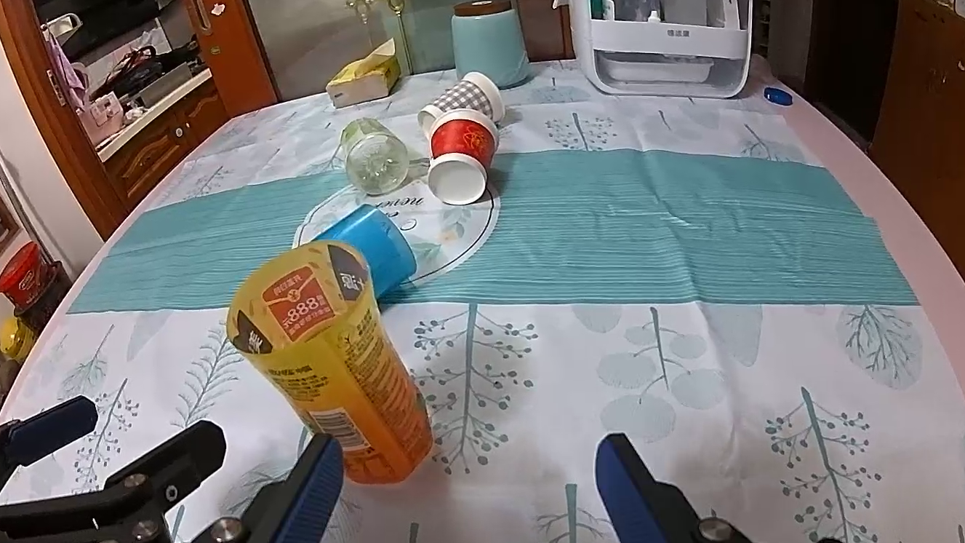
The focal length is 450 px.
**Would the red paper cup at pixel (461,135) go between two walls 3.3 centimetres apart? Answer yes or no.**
no

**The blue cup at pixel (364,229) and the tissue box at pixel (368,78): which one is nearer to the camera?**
Comparing how far the blue cup at pixel (364,229) and the tissue box at pixel (368,78) are from the camera, the nearer is the blue cup.

